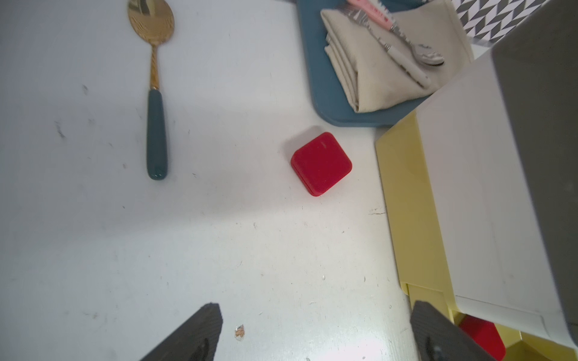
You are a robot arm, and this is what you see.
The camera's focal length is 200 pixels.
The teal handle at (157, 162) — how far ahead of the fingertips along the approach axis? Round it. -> about 5 inches
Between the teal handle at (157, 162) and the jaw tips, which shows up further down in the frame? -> the jaw tips
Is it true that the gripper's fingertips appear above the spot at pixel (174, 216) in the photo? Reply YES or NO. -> NO
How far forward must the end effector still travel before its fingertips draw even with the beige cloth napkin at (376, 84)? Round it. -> about 10 inches
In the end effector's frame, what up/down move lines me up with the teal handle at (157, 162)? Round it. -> up 1 inch
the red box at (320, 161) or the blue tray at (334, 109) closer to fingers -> the red box
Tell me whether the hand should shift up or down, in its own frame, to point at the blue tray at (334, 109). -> up
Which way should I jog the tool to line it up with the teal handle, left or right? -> left
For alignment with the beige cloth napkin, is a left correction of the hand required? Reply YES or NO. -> NO
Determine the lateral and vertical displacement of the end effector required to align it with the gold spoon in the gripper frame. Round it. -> left 7 inches / up 6 inches
